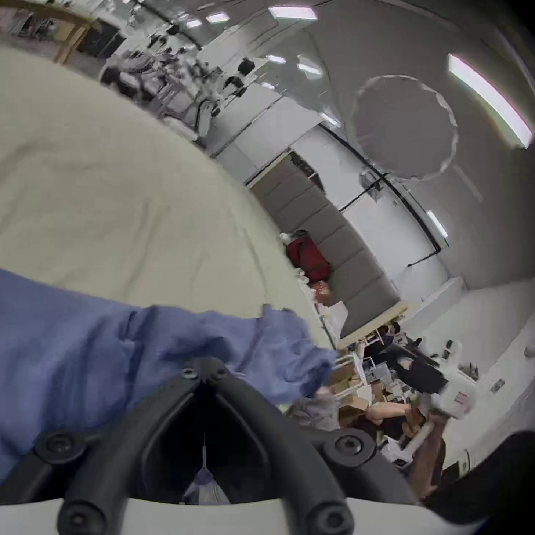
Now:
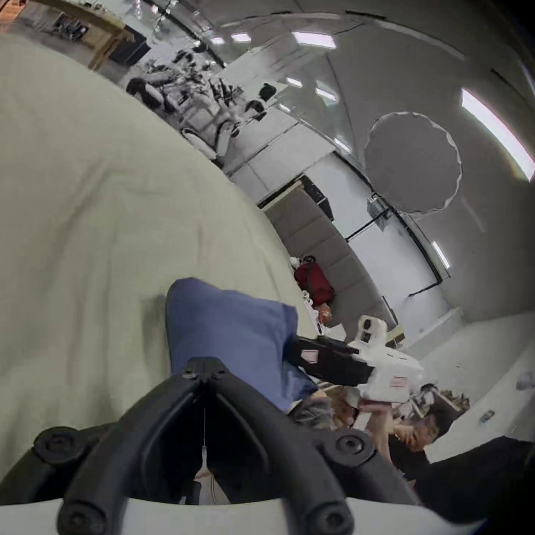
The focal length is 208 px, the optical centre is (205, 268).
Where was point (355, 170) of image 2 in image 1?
[344, 143]
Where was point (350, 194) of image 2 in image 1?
[340, 168]
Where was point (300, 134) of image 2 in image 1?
[284, 109]
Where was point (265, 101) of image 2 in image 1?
[244, 76]
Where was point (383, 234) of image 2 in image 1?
[377, 205]
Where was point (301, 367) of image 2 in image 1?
moved
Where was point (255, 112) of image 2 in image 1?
[234, 88]
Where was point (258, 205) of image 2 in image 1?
[245, 183]
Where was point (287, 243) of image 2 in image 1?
[278, 218]
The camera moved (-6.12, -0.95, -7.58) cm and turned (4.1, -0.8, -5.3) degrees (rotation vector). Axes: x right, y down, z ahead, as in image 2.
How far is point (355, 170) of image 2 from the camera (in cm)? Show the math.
Same point in image 1: (344, 143)
Lens distortion: too large to triangulate
Depth by eye: about 573.5 cm
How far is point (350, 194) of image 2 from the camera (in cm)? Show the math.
Same point in image 1: (340, 168)
Lens distortion: too large to triangulate
Depth by eye: about 576.9 cm
